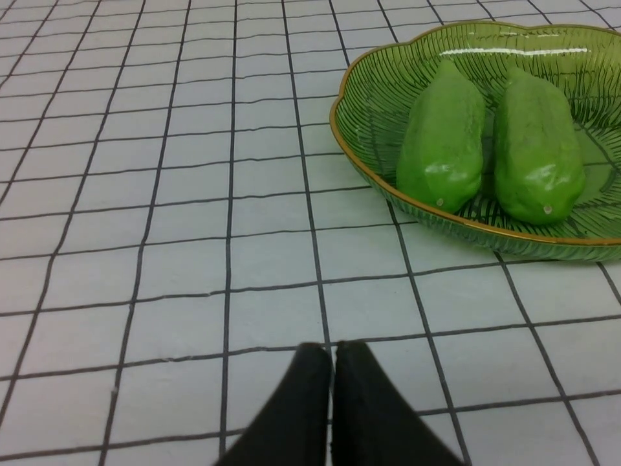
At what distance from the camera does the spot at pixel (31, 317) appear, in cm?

29.3 centimetres

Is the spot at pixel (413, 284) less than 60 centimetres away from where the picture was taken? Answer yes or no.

Yes

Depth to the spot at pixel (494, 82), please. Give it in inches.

16.6 inches

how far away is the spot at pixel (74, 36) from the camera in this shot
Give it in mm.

551 millimetres

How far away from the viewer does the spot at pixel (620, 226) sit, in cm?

32.1 centimetres

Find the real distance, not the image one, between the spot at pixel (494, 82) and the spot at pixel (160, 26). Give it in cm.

32.1 centimetres

